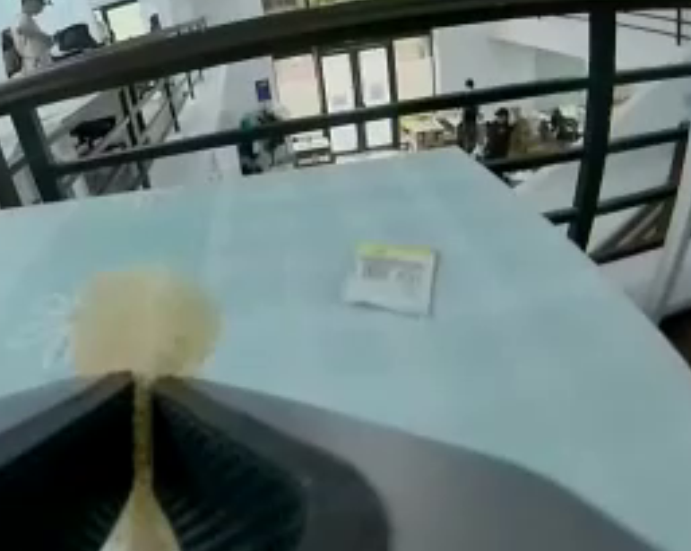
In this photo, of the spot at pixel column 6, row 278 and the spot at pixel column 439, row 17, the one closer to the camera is the spot at pixel column 6, row 278.
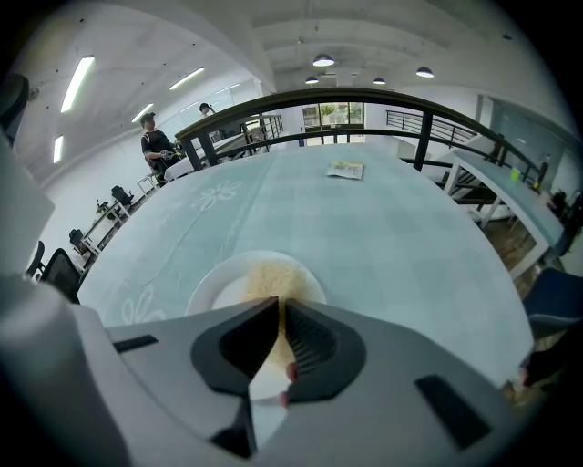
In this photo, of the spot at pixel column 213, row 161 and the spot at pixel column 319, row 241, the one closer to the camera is the spot at pixel column 319, row 241.
